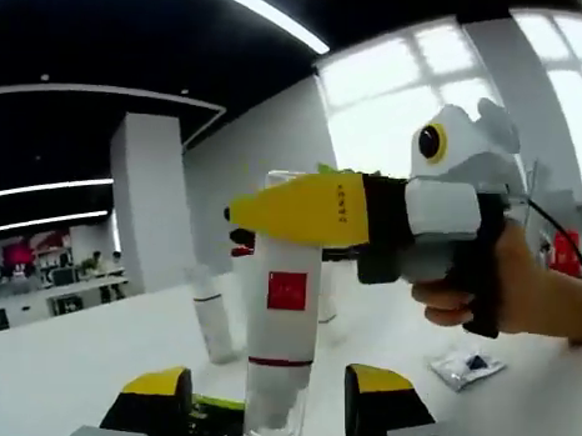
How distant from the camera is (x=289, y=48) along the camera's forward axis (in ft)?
7.677

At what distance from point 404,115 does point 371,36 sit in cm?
93.7

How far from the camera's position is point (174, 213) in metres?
2.719

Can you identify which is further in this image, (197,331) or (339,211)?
(197,331)

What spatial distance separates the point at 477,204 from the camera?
8.3 cm

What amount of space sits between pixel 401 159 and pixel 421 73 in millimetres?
872

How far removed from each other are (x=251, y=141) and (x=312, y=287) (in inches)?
129.42

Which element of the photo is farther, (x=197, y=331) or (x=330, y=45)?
(x=330, y=45)

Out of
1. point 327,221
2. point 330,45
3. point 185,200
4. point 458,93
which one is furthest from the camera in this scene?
point 185,200

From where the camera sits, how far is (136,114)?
251.6cm

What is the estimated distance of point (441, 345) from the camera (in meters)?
0.221

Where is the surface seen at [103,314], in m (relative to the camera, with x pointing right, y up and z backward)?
(-0.535, -0.264, -0.578)

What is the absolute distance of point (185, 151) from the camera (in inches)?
161.91

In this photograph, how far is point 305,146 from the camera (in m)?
2.727

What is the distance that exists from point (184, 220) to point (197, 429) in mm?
2888

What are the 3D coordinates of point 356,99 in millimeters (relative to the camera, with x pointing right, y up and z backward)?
(653, 1157, -2337)

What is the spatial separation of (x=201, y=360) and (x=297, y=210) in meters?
0.286

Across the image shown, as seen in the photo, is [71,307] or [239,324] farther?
[71,307]

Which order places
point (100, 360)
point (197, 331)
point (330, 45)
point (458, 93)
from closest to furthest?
point (100, 360) → point (197, 331) → point (458, 93) → point (330, 45)

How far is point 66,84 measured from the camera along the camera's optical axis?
1.564 meters

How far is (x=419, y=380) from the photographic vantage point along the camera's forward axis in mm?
176

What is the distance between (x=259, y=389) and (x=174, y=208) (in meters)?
2.942

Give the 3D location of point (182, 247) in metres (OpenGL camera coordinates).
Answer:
(-1.184, -0.316, -2.723)
